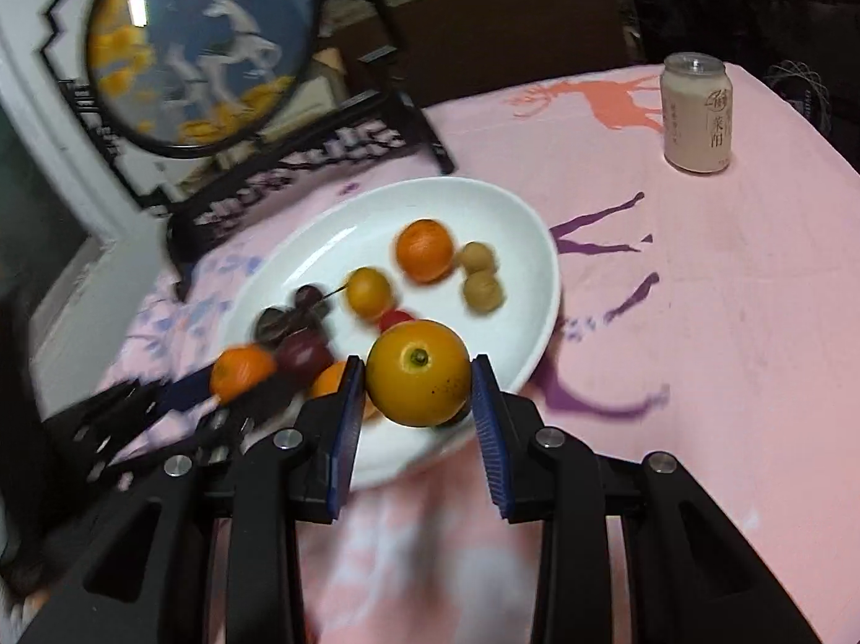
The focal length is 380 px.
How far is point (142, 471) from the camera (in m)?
0.098
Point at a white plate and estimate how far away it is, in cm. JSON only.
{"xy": [351, 236], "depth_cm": 34.2}
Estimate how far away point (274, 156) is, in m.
0.417
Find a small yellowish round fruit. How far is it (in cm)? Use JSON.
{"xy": [417, 378], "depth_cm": 11.1}
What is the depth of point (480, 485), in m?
0.167
